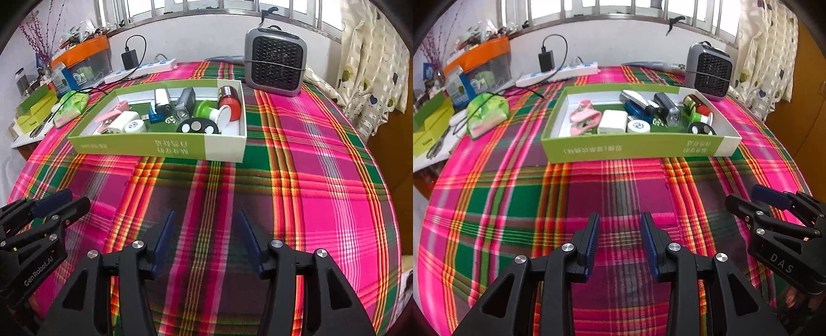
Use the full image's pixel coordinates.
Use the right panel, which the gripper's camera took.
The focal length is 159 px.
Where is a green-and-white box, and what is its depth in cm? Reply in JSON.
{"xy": [640, 149], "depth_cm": 16.0}
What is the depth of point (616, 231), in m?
0.12
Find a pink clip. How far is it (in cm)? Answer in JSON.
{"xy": [585, 120], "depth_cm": 18.8}
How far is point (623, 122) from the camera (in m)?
0.18
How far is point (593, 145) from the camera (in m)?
0.15
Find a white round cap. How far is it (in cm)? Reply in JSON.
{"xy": [639, 127], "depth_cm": 17.7}
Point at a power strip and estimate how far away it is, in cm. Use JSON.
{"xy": [558, 76], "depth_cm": 36.1}
